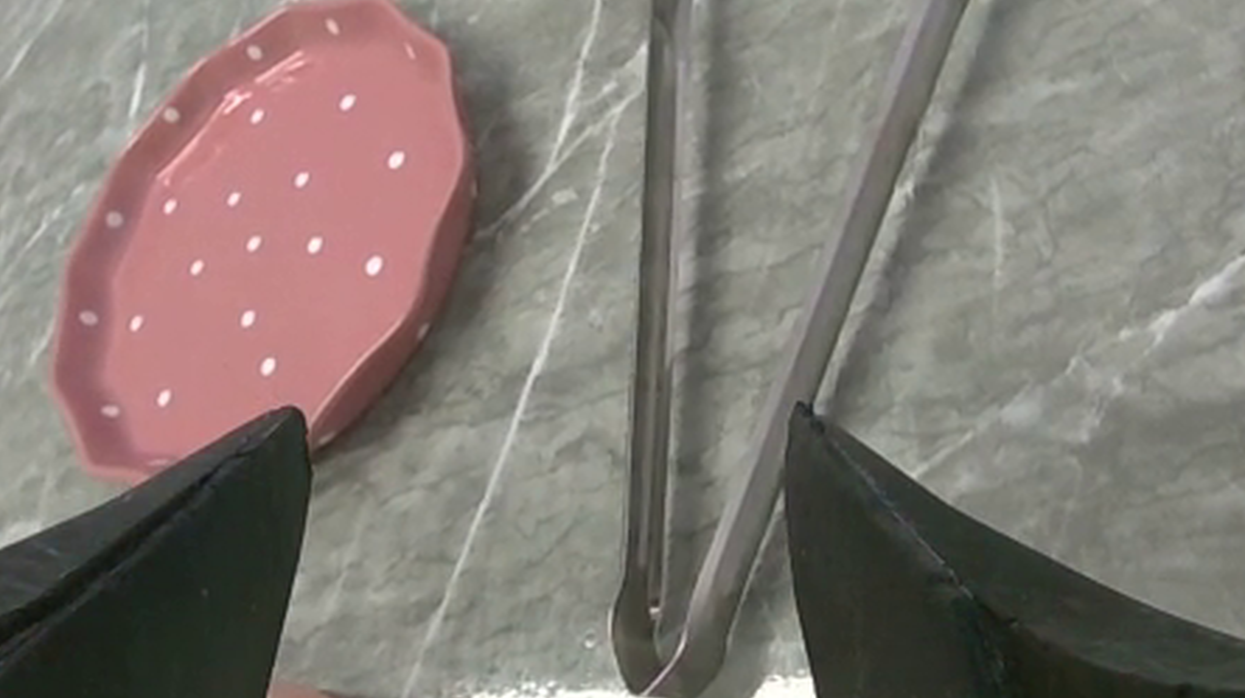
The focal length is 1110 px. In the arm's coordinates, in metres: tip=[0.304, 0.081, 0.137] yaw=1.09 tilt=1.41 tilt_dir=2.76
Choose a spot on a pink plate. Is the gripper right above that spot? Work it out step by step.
Pink plate: pixel (267, 250)
Going straight down, the gripper lands at: (868, 626)
Gap right in the picture ≈ -0.198 m
Gap up in the picture ≈ 0.153 m
Picture right, in the arm's axes = (cos(yaw), sin(yaw)) = (cos(1.09), sin(1.09)) = (0.462, 0.887)
Picture up, in the arm's axes = (-sin(yaw), cos(yaw)) = (-0.887, 0.462)
Move = gap right × picture right + gap up × picture up = -0.198 × (0.462, 0.887) + 0.153 × (-0.887, 0.462) = (-0.227, -0.105) m
Target = tip + move = (0.304, 0.081) + (-0.227, -0.105) = (0.077, -0.024) m
Length of the move = √((-0.227)² + (-0.105)²) = 0.250 m
Lined up (within 0.02 m)? 0.250 ≥ 0.02, so no
